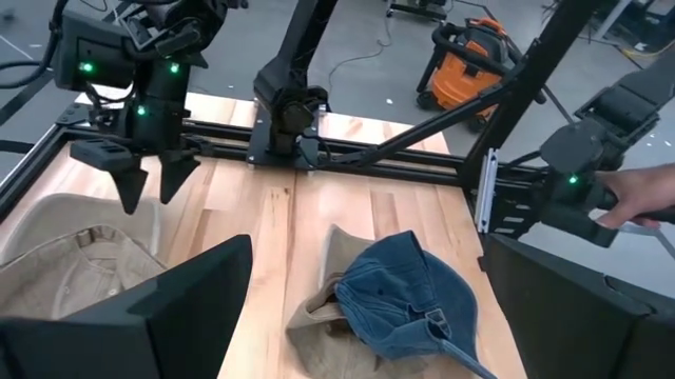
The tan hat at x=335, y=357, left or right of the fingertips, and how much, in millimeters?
About 16 millimeters to the left.
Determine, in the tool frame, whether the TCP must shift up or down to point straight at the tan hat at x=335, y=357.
In the gripper's own frame, pointing straight at the tan hat at x=335, y=357 requires the gripper to move down.
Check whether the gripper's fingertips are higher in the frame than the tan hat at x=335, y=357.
Yes.
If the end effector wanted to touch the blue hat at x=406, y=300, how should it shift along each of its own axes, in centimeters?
Shift 8 centimeters to the right, 24 centimeters down and 29 centimeters forward.
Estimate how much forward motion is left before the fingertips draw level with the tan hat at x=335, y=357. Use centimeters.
The tan hat at x=335, y=357: 22 centimeters.
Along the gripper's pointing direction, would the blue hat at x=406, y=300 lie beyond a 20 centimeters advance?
yes
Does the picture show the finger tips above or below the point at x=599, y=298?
The finger tips appear above the point at x=599, y=298 in the picture.
